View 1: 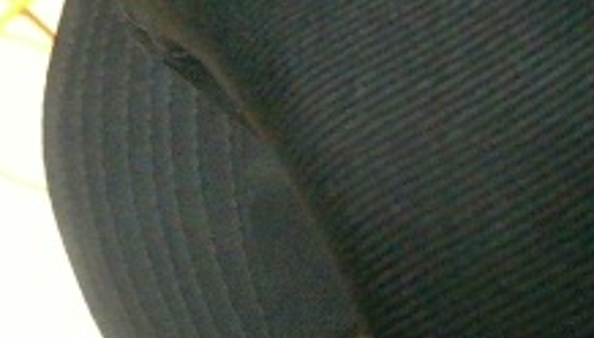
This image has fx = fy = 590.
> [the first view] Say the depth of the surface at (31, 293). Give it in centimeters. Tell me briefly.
34.5 centimeters, roughly.
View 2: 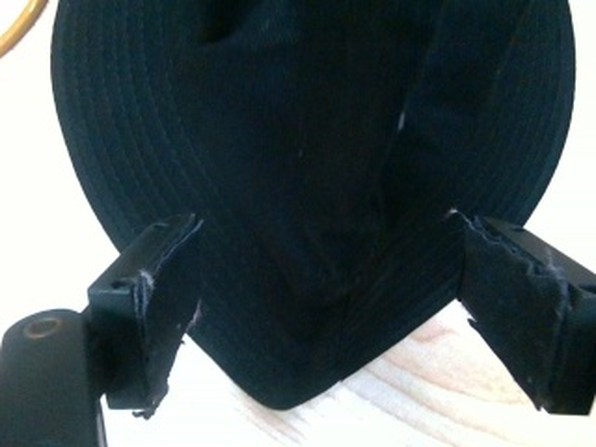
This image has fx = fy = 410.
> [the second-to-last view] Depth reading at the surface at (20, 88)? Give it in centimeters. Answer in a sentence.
The surface at (20, 88) sits about 36.6 centimeters away.
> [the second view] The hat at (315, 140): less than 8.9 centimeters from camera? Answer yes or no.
No
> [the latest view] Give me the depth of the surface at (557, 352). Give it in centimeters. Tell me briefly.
7.2 centimeters from the camera.
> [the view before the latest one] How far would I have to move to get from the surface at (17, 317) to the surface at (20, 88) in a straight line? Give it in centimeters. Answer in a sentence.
It comes to 12.8 centimeters.
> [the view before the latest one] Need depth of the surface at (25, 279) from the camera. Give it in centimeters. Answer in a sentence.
That's 34.7 centimeters.
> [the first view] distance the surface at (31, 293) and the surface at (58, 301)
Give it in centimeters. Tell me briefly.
roughly 1.5 centimeters
